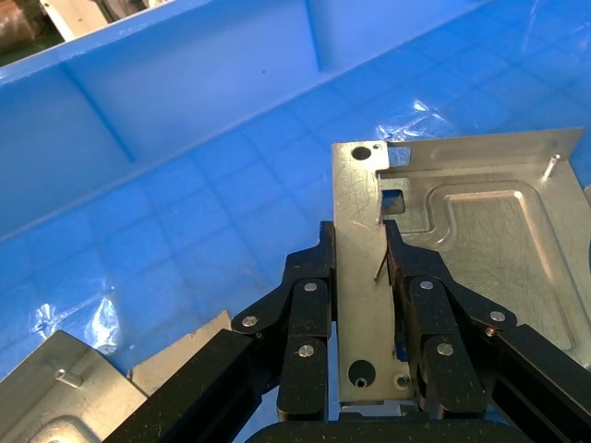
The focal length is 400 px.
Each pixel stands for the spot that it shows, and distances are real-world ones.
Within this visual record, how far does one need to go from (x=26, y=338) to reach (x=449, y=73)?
0.355m

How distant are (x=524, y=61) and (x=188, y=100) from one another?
0.895 feet

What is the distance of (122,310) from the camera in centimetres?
24.9

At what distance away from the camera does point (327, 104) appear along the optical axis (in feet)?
1.081

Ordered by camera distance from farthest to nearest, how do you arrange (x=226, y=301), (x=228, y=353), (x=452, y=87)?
(x=452, y=87)
(x=226, y=301)
(x=228, y=353)

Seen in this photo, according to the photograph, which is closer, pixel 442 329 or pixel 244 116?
pixel 442 329

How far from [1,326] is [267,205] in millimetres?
178

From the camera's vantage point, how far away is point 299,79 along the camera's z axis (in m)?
0.334

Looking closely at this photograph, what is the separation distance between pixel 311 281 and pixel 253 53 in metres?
0.231

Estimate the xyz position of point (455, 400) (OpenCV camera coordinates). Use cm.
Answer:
(3.2, 3.6, 7.8)

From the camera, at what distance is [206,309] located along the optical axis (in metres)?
0.237

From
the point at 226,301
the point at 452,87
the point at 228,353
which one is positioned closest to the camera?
the point at 228,353

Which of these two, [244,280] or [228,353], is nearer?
[228,353]

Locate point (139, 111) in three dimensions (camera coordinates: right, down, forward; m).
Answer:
(-0.108, -0.077, 0.291)

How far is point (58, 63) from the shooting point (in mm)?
250

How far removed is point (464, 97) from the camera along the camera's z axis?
1.004 ft

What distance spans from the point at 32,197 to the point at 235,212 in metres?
0.145

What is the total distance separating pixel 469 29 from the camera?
0.358 meters

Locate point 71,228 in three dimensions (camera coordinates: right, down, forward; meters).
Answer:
(-0.158, 0.005, 0.300)

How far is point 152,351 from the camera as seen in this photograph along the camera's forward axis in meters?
0.228

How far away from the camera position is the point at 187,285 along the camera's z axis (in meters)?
0.250

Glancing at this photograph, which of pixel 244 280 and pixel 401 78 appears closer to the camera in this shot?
pixel 244 280

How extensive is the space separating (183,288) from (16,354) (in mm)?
101
